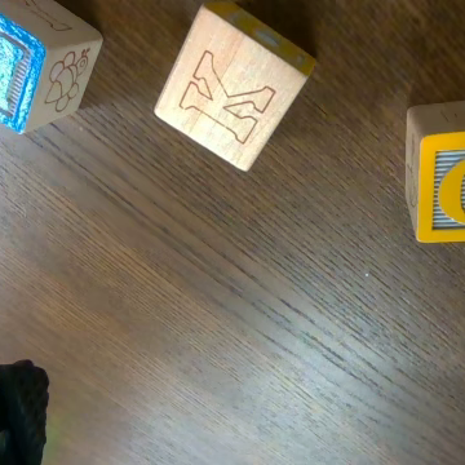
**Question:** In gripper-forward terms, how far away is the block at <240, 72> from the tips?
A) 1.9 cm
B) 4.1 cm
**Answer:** B) 4.1 cm

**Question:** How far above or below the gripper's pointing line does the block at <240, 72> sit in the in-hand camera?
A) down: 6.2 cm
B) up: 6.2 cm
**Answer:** B) up: 6.2 cm

